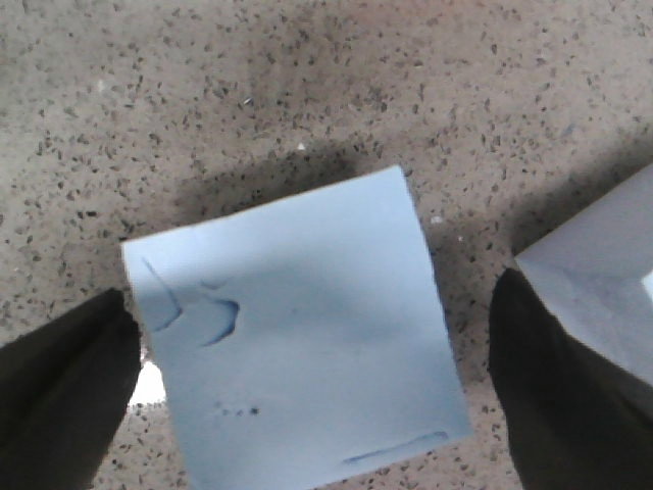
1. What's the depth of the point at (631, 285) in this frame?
Around 4.4 inches.
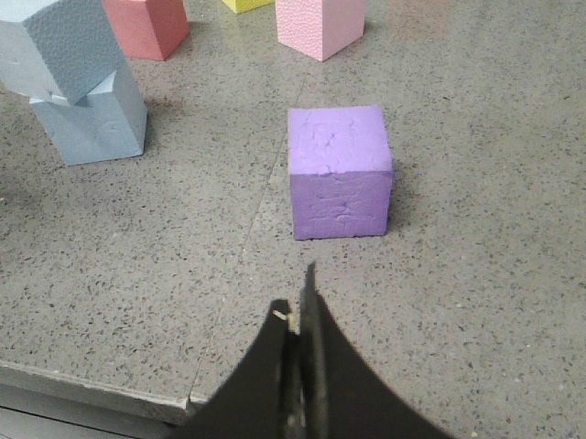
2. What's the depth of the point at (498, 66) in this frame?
Around 15.9 inches.
